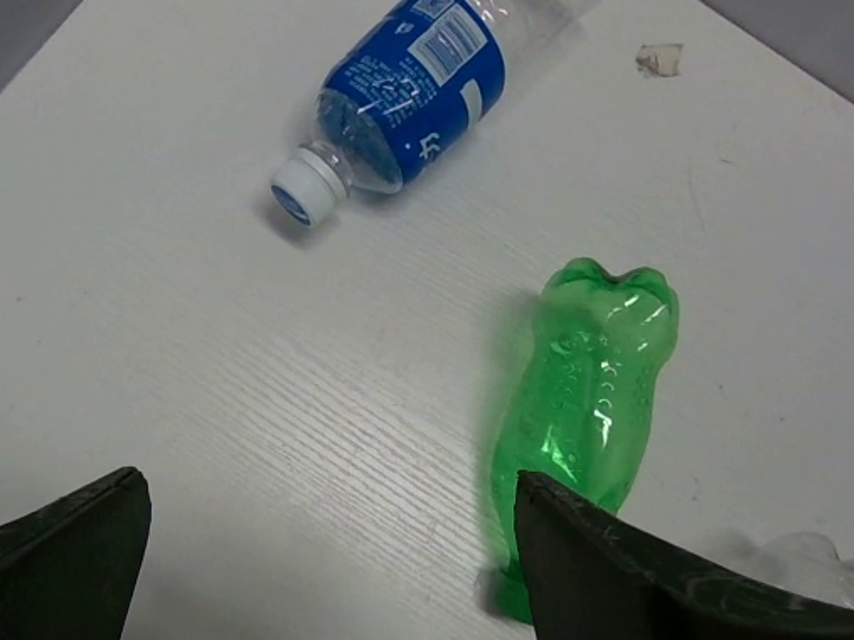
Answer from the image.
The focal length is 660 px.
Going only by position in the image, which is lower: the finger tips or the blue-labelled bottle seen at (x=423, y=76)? The finger tips.
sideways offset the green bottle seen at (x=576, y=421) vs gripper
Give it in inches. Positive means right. 3.8
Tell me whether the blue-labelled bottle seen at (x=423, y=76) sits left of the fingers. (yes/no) No.
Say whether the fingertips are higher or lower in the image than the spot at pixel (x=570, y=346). Lower.
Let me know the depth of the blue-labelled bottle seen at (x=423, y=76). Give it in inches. 11.0
